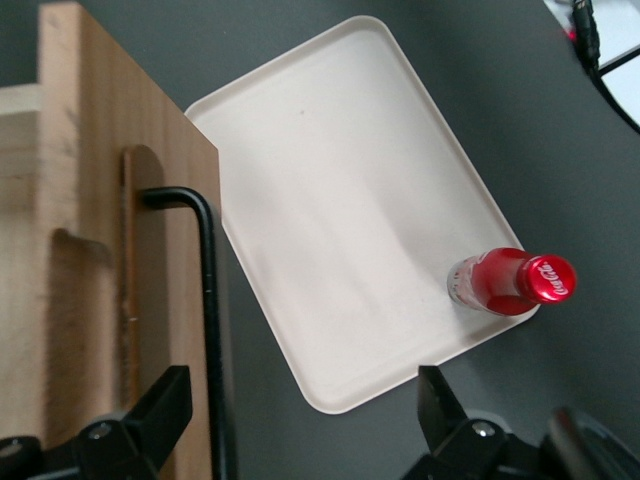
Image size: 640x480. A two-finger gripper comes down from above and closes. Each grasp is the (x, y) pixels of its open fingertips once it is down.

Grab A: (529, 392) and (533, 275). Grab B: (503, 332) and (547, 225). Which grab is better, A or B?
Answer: B

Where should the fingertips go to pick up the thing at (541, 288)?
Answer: [[519, 337], [525, 223]]

